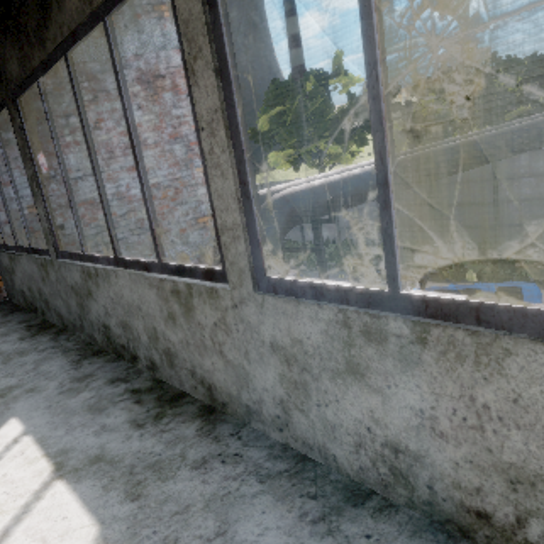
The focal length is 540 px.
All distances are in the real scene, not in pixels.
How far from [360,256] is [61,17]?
23.9 meters

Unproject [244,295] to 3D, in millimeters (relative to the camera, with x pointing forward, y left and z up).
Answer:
(2650, 149, -125)

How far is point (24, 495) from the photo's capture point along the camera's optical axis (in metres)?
2.53

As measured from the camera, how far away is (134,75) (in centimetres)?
901

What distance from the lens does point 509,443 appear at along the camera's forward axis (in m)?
1.75

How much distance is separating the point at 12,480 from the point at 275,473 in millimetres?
1460

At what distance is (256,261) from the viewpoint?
2.54 meters

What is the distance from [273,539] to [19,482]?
4.95ft

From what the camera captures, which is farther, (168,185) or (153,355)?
(168,185)

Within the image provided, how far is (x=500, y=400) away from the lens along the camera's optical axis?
173 cm

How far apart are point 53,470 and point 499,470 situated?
2173 millimetres

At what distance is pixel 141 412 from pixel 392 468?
1730mm

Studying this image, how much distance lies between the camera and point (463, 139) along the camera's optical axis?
11195 millimetres

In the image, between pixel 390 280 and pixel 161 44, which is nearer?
pixel 390 280

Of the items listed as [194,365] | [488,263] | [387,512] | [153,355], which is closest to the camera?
[387,512]

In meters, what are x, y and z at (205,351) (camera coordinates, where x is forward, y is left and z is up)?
(3.13, 0.40, -0.47)

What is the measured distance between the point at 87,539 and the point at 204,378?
4.17ft

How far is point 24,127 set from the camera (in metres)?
4.75

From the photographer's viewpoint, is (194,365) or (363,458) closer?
(363,458)

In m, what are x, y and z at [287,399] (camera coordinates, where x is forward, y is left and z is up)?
(2.61, -0.06, -0.62)

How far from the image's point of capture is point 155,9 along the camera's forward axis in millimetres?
9180

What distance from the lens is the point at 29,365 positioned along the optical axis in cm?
459

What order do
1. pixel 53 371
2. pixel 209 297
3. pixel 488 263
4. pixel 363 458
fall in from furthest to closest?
pixel 488 263
pixel 53 371
pixel 209 297
pixel 363 458
